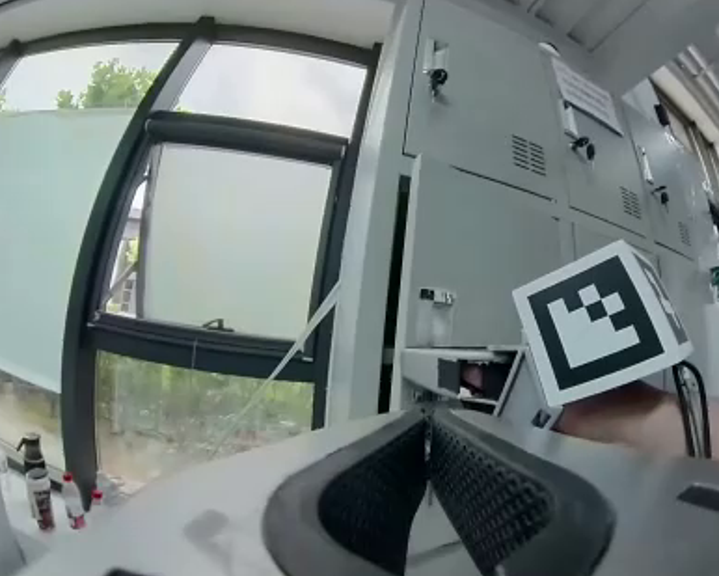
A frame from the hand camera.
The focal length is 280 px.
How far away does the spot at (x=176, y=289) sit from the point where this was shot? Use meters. 1.07 meters from the camera.
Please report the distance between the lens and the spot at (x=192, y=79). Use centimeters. It's 112 centimeters away.
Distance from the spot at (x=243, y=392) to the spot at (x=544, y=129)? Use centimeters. About 122 centimeters.
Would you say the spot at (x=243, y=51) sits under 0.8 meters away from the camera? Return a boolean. False
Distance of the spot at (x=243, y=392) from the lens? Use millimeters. That's 1045 millimeters.
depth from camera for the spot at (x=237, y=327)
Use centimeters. About 109 centimeters.
